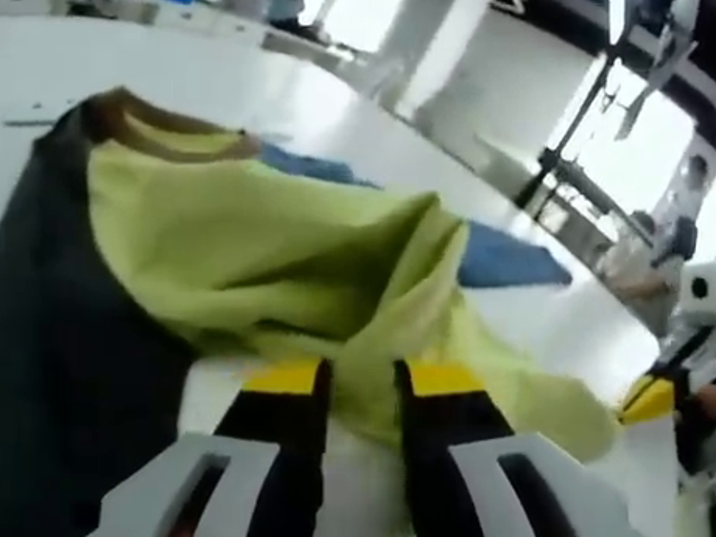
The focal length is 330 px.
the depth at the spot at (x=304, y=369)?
Looks like 4.1 in.

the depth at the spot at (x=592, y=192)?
Looks like 25.3 in.

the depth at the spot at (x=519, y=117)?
Looks like 143.1 in.

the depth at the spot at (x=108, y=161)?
Looks like 5.4 in.

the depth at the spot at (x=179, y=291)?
Looks like 4.6 in.

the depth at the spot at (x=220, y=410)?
Looks like 4.0 in.

